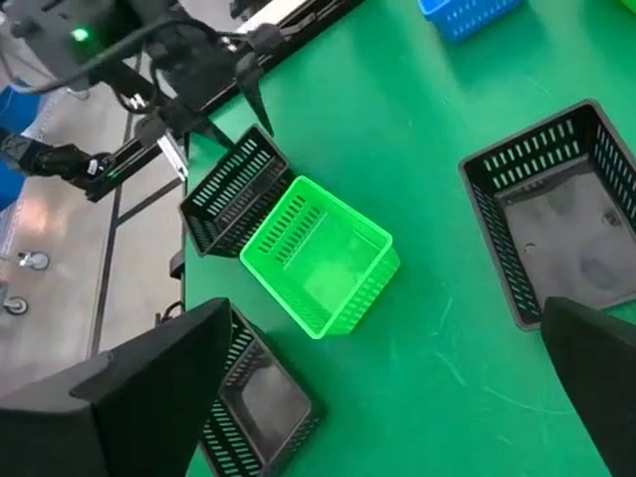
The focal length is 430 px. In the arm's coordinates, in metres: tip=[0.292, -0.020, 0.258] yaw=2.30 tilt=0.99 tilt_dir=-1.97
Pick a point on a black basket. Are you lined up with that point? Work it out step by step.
Black basket: at (588, 244)
Where the gripper would land, going straight down: (563, 417)
Offset right in the image ≈ 0.046 m
Offset up in the image ≈ 0.121 m
Image right, in the arm's axes = (cos(yaw), sin(yaw)) = (cos(2.30), sin(2.30)) = (-0.666, 0.746)
Image up, in the arm's axes = (-sin(yaw), cos(yaw)) = (-0.746, -0.666)
Move = offset right × image right + offset up × image up = 0.046 × (-0.666, 0.746) + 0.121 × (-0.746, -0.666) = (-0.121, -0.046) m
Target = tip + move = (0.292, -0.020) + (-0.121, -0.046) = (0.171, -0.066) m
Length of the move = √((-0.121)² + (-0.046)²) = 0.129 m
Lined up (within 0.02 m)? 0.129 ≥ 0.02, so no
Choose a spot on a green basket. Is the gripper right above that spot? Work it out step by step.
Green basket: at (318, 253)
Where the gripper would land, going straight down: (563, 417)
Offset right in the image ≈ -0.211 m
Offset up in the image ≈ 0.181 m
Image right, in the arm's axes = (cos(yaw), sin(yaw)) = (cos(2.30), sin(2.30)) = (-0.666, 0.746)
Image up, in the arm's axes = (-sin(yaw), cos(yaw)) = (-0.746, -0.666)
Move = offset right × image right + offset up × image up = -0.211 × (-0.666, 0.746) + 0.181 × (-0.746, -0.666) = (0.006, -0.278) m
Target = tip + move = (0.292, -0.020) + (0.006, -0.278) = (0.298, -0.298) m
Length of the move = √(0.006² + (-0.278)²) = 0.278 m
Lined up (within 0.02 m)? 0.278 ≥ 0.02, so no
